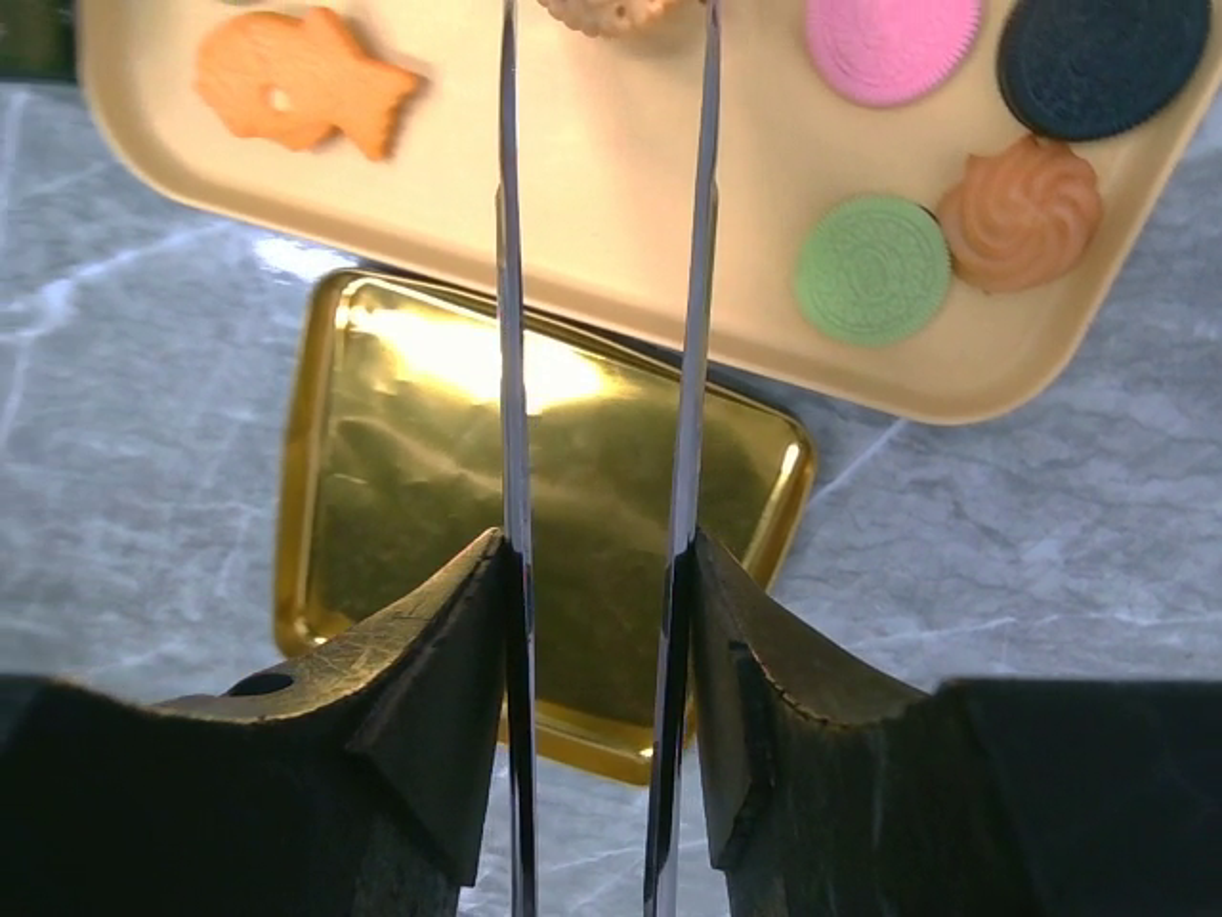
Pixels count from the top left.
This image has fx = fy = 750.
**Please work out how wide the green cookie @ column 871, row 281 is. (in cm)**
approx. 4.2 centimeters

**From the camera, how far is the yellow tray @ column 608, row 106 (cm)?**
approx. 21.8 centimeters

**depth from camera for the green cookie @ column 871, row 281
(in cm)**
approx. 21.9 centimeters

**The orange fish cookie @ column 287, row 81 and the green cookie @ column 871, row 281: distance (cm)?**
approx. 17.8 centimeters

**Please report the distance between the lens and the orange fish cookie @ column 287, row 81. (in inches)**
approx. 8.4 inches

